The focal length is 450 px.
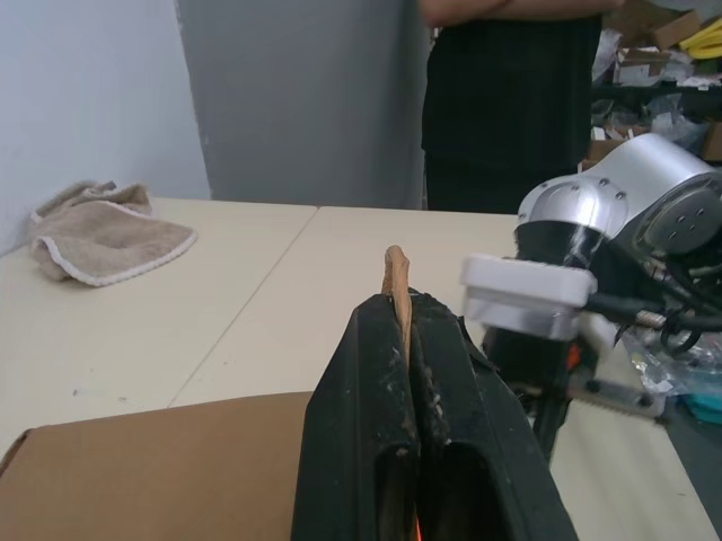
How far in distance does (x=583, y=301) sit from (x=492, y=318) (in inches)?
1.32

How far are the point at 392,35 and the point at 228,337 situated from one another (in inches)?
30.22

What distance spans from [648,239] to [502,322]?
126 millimetres

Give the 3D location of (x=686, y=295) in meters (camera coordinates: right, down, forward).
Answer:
(0.172, 0.012, 0.233)

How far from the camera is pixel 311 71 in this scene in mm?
893

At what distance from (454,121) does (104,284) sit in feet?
2.27

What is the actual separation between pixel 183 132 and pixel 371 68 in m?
0.41

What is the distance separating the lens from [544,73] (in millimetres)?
846

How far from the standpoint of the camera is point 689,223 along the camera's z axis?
9.16 inches

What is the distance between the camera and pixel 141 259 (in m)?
0.55

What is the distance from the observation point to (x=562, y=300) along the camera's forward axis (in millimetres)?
161

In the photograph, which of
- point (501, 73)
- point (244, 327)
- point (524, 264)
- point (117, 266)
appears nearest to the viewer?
point (524, 264)

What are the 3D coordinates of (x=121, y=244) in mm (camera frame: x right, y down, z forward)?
(-315, -38, 583)

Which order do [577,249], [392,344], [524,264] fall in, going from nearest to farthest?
[392,344]
[524,264]
[577,249]

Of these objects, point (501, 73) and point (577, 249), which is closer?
point (577, 249)

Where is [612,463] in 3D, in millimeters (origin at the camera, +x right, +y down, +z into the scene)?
(164, 126, 288)

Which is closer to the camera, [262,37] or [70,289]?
[70,289]

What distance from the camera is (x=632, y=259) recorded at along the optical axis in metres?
0.24

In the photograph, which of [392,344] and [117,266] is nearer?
[392,344]

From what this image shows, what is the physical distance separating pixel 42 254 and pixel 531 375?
0.57 meters

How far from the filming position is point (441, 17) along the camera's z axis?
828mm

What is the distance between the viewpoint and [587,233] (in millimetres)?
232

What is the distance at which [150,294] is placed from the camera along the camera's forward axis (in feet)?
1.63
